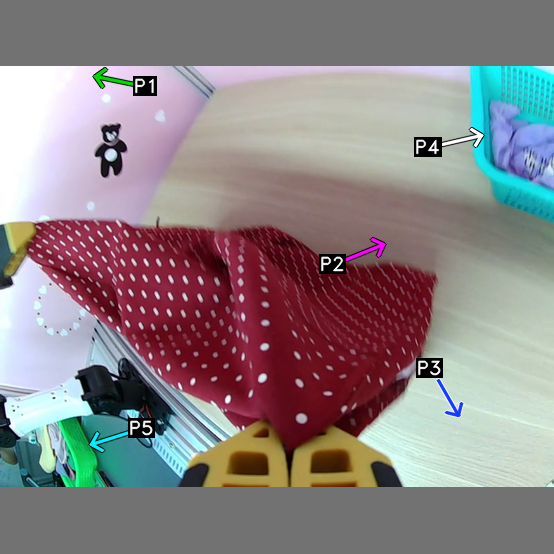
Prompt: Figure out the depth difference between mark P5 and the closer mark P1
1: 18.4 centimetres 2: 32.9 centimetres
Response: 1: 18.4 centimetres

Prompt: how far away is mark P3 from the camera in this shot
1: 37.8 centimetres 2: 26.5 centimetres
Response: 2: 26.5 centimetres

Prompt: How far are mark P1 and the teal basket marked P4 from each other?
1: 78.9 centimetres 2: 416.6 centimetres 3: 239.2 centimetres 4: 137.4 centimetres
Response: 1: 78.9 centimetres

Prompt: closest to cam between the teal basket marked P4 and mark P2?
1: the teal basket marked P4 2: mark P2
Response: 1: the teal basket marked P4

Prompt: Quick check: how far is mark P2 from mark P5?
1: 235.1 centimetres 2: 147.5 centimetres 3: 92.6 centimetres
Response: 3: 92.6 centimetres

